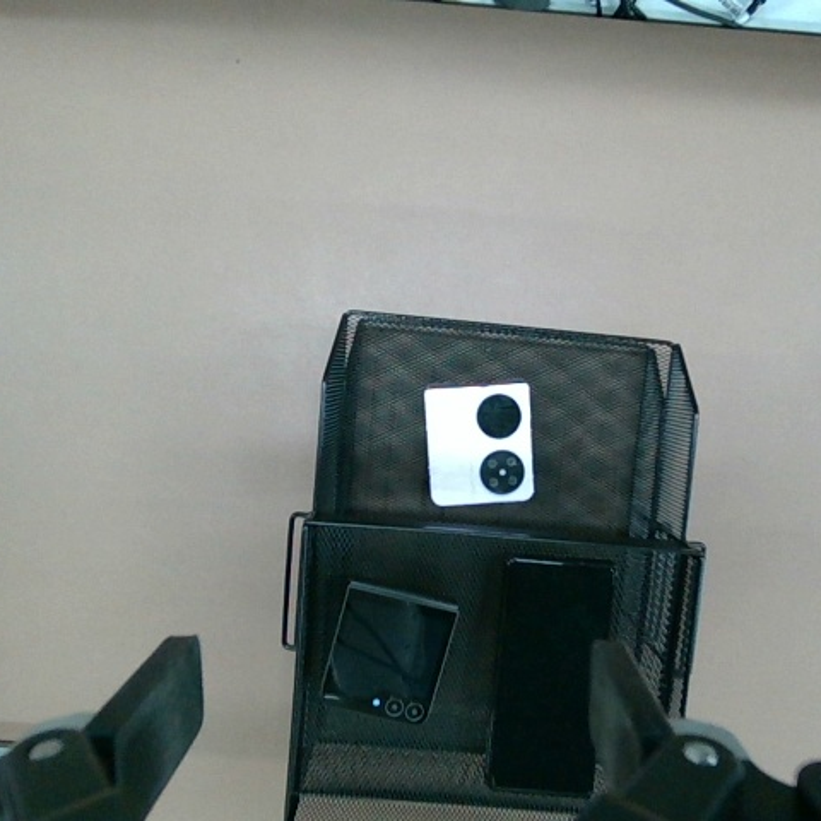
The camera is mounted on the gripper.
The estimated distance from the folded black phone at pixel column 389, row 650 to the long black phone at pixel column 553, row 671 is 11.8 cm.
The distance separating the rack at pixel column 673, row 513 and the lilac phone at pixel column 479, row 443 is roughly 14.2 cm.
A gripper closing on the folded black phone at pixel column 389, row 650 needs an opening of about 6.9 cm.
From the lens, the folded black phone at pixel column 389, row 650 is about 42.0 cm away.
